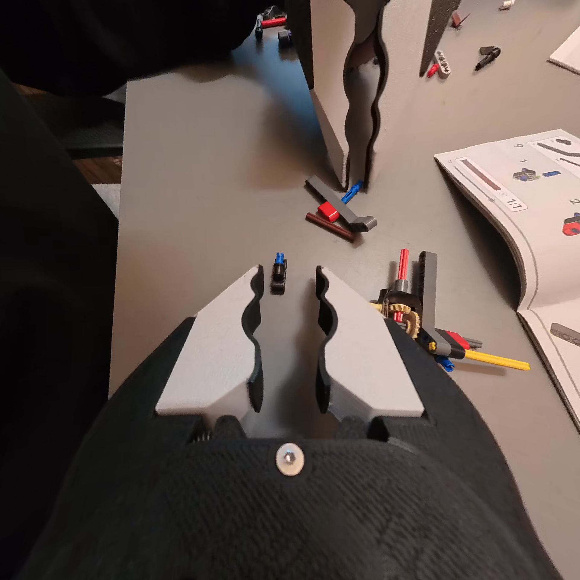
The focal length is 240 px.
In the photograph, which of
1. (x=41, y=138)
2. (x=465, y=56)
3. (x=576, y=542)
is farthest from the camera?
(x=465, y=56)

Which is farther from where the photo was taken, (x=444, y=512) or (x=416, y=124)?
(x=416, y=124)

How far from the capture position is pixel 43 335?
14.3 cm

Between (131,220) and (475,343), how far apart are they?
25.0 cm

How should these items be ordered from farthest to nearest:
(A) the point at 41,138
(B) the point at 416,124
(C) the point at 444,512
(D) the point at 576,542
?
(B) the point at 416,124, (A) the point at 41,138, (D) the point at 576,542, (C) the point at 444,512

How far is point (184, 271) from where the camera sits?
0.563 ft

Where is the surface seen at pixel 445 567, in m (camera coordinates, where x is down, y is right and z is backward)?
(0.043, 0.024, -0.038)

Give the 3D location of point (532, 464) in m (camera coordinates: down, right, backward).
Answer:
(0.091, 0.127, -0.127)

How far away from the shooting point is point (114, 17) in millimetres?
199

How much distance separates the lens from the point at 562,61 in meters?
0.21

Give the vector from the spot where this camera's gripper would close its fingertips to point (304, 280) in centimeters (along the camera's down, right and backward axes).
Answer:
(0.8, 1.0, -1.3)

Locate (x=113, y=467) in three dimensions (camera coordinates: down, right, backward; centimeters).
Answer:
(3.8, -3.8, -5.2)

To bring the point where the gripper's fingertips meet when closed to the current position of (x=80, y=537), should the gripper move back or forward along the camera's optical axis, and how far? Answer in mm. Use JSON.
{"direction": "back", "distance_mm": 113}

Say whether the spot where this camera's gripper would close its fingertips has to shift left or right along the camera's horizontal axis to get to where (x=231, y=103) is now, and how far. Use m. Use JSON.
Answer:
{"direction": "left", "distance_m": 0.053}

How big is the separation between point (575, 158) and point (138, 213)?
321 mm

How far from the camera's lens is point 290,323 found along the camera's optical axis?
157mm

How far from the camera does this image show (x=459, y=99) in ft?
0.68

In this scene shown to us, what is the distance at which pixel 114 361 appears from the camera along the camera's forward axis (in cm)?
15.4

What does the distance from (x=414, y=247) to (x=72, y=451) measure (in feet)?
0.82

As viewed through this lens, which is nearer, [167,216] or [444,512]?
[444,512]

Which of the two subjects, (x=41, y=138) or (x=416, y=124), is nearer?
(x=41, y=138)

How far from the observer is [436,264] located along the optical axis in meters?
0.15

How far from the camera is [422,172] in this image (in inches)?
7.38

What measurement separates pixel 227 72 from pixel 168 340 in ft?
0.89

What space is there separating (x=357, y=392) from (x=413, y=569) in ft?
0.11

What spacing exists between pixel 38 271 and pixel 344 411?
19.1 centimetres

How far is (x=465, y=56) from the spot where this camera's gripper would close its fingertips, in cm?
26.7
